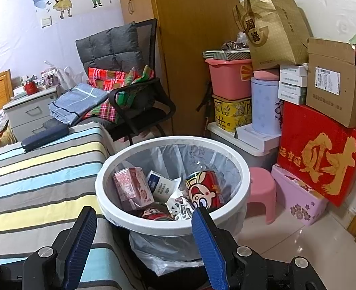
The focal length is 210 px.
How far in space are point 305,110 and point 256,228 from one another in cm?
51.0

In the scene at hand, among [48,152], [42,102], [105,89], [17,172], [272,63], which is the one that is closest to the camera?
[17,172]

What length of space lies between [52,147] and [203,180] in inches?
15.13

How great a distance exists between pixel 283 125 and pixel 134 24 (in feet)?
2.481

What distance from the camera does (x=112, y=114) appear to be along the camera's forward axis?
0.751 m

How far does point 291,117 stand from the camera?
75.7 centimetres

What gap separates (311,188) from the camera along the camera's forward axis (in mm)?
722

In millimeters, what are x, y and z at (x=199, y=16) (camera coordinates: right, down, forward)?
(145, -673, 944)

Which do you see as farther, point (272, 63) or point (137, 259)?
point (272, 63)

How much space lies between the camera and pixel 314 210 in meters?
0.690

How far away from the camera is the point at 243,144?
94.6 centimetres

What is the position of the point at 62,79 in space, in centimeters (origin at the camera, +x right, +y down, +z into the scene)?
(-81.4, -49.1, 128.3)

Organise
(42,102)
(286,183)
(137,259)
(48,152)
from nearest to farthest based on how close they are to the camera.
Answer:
1. (137,259)
2. (48,152)
3. (286,183)
4. (42,102)

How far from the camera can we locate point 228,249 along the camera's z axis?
0.079 m

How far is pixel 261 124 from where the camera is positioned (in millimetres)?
921

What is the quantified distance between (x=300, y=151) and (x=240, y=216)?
0.654 meters

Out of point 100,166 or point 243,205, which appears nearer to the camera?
point 243,205

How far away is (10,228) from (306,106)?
93.3cm

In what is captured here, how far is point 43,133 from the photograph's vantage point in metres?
0.480

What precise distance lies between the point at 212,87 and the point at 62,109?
0.764 m

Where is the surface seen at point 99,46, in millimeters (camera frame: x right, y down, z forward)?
(-355, -478, 864)

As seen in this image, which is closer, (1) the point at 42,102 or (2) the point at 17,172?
(2) the point at 17,172

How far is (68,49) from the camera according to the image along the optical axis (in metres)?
1.374
